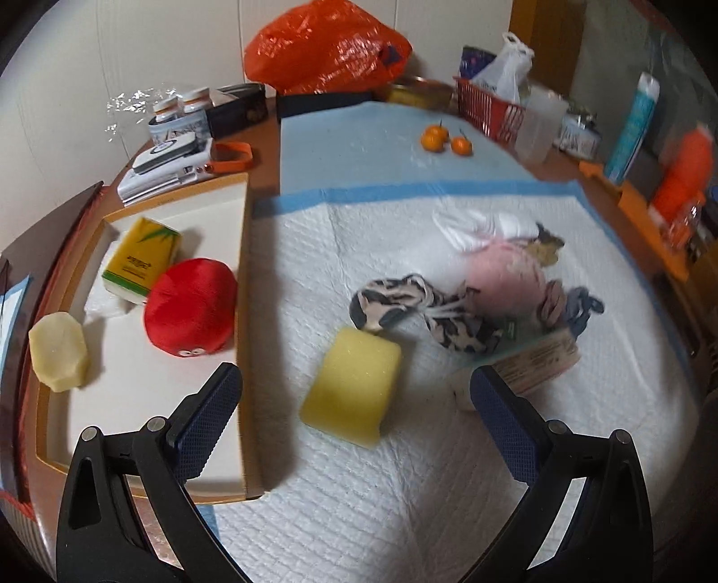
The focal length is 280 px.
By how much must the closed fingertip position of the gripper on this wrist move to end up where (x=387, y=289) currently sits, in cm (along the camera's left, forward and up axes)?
(-2.0, 3.8, 3.7)

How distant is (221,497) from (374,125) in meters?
0.517

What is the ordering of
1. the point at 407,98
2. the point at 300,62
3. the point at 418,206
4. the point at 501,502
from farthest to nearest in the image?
the point at 407,98 > the point at 300,62 > the point at 418,206 > the point at 501,502

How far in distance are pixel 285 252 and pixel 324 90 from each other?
36.7cm

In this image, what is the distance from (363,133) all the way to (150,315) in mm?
403

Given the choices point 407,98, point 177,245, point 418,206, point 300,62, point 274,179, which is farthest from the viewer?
point 407,98

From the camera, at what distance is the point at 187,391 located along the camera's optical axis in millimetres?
153

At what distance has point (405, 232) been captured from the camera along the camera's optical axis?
10.02 inches

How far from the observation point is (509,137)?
0.425 meters

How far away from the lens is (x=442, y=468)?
136 millimetres

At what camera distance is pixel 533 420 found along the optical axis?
0.066 metres

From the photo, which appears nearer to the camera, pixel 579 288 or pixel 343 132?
pixel 579 288

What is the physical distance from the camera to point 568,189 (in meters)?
0.339

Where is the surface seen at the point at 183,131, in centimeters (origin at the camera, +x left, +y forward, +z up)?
(29.8, 35.0, 28.2)

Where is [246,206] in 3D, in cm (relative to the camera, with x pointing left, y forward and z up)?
(10.0, 23.2, 8.0)

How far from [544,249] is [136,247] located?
37.2 centimetres

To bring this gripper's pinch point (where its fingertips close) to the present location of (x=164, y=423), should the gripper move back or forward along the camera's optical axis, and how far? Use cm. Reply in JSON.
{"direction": "back", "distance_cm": 6.8}

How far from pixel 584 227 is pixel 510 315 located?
27.7cm

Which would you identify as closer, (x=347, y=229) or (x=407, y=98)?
(x=347, y=229)

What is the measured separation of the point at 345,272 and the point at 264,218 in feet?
0.354

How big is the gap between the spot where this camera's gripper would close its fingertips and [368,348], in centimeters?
2.0

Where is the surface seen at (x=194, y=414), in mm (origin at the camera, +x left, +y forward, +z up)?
(50, 70, -38)

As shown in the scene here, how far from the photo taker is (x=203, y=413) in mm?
73

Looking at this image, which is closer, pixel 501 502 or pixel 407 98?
pixel 501 502

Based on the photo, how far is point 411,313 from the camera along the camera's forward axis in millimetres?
201

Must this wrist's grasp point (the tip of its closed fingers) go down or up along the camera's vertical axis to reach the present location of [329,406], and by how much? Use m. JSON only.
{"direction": "down", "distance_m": 0.023}

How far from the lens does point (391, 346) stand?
15.0cm
